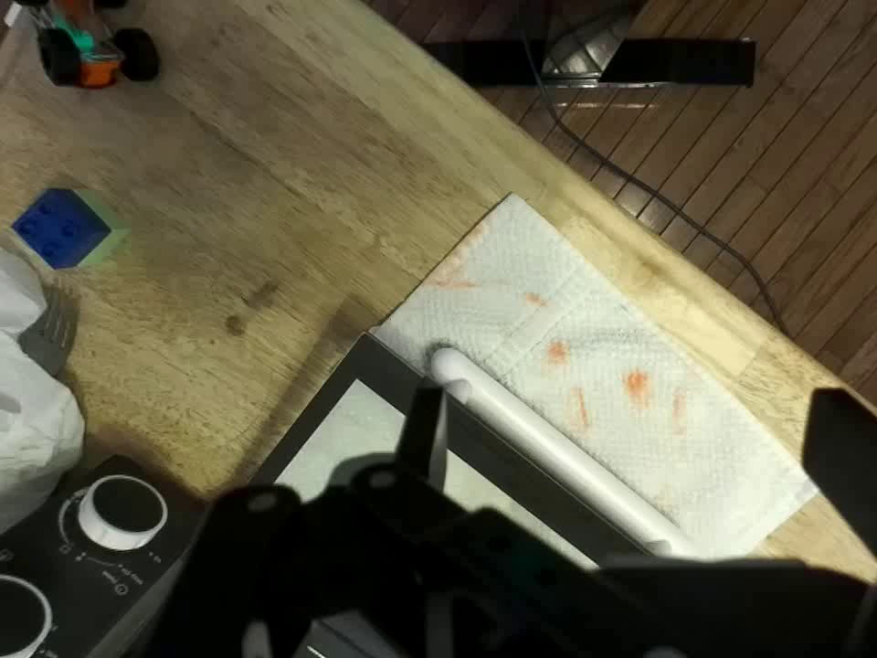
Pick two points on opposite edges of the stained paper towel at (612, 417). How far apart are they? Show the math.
Actual size ≈ 27.0 cm
Endpoints: (442, 262), (753, 545)
Size in pixels = sqrt((753 - 442)^2 + (545 - 262)^2) = 420 px
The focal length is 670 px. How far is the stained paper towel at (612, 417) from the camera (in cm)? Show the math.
Distance = focal length * actual size / size in pixels = 670 * 27.0 / 420 = 43.1 cm
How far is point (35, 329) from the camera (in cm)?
42.0
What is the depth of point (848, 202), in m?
1.171
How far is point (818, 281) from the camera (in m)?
1.198
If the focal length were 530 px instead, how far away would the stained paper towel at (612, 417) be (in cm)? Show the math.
Distance = focal length * actual size / size in pixels = 530 * 27.0 / 420 = 34.1 cm
